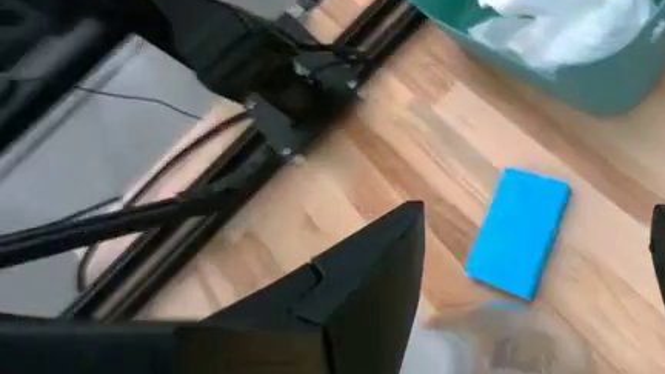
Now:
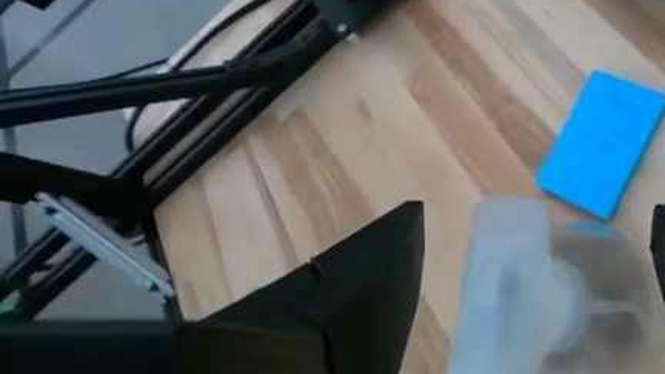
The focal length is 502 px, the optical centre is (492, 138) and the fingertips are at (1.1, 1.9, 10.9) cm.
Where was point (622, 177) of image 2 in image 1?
[538, 258]
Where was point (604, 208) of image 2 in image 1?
[524, 289]
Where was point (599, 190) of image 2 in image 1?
[519, 271]
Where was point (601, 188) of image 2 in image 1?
[520, 270]
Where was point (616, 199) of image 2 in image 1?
[535, 279]
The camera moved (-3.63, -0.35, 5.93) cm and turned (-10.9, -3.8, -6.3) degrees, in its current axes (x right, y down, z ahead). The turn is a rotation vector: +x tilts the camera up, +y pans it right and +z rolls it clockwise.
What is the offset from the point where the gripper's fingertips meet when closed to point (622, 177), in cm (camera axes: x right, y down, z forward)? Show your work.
Match in image 1: (538, 258)
Lens distortion: small
With the camera's turn undone = (538, 258) rotated by (10.9, 3.8, 6.3) degrees = (562, 167)
Disparity in x = 562 - 622 = -60 px
Pixels from centre = 562 - 492 = 70 px
Depth = (focal length · move right - pixels from centre · move ahead) / disparity = (502 · (-3.63) - 70 · 5.93) / (-60) = (-1822.26 - 415.1) / (-60) = -2237.36 / (-60) = 37.3 cm
Right of the camera = (x - centre x) · depth / focal length = (622 - 492) · 37.3 / 502 = 9.7 cm
Down from the camera = (y - centre y) · depth / focal length = (177 - 138) · 37.3 / 502 = 2.9 cm
Offset = (right, down, depth) - fingertips = (9.7, 2.9, 37.3) - (1.1, 1.9, 10.9) = (8.6, 1.0, 26.4) cm
Between the fingers? no
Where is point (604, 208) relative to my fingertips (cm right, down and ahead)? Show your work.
Match in image 1: (524, 289)
Lens distortion: small
With the camera's turn undone = (524, 289) rotated by (10.9, 3.8, 6.3) degrees = (545, 194)
Disparity in x = 545 - 604 = -59 px
Pixels from centre = 545 - 492 = 53 px
Depth = (focal length · move right - pixels from centre · move ahead) / disparity = (502 · (-3.63) - 53 · 5.93) / (-59) = (-1822.26 - 314.29) / (-59) = -2136.55 / (-59) = 36.2 cm
Right of the camera = (x - centre x) · depth / focal length = (604 - 492) · 36.2 / 502 = 8.1 cm
Down from the camera = (y - centre y) · depth / focal length = (208 - 138) · 36.2 / 502 = 5.0 cm
Offset = (right, down, depth) - fingertips = (8.1, 5.0, 36.2) - (1.1, 1.9, 10.9) = (7.0, 3.1, 25.3) cm
Between the fingers? no
